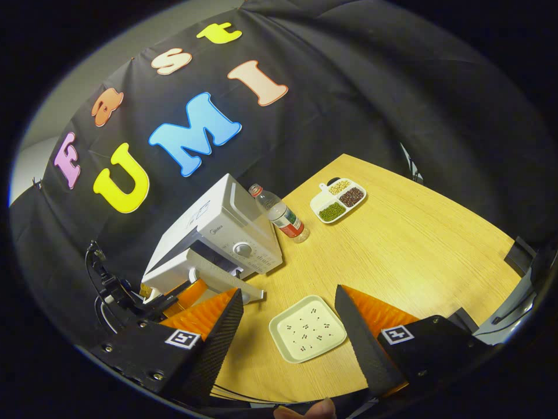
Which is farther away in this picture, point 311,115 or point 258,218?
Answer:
The more distant is point 311,115.
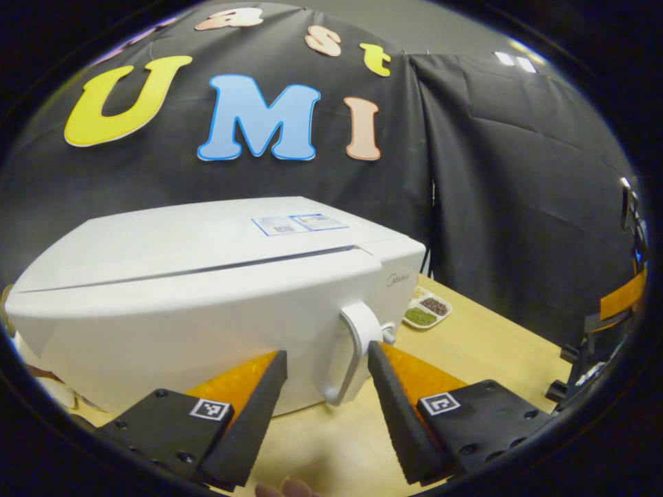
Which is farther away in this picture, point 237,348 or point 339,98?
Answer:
The more distant is point 339,98.
